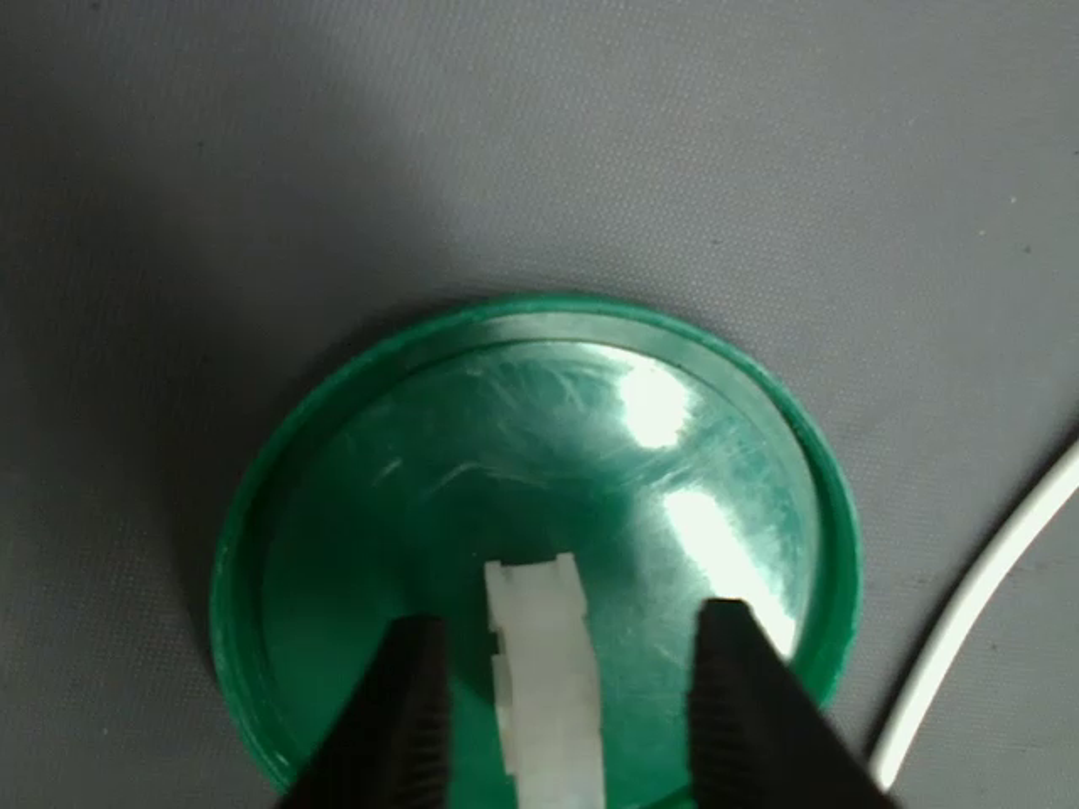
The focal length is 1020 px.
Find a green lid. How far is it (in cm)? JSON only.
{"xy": [506, 437], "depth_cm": 12.5}
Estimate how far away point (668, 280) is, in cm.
12.4
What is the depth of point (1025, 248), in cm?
12.9
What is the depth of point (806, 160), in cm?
12.2
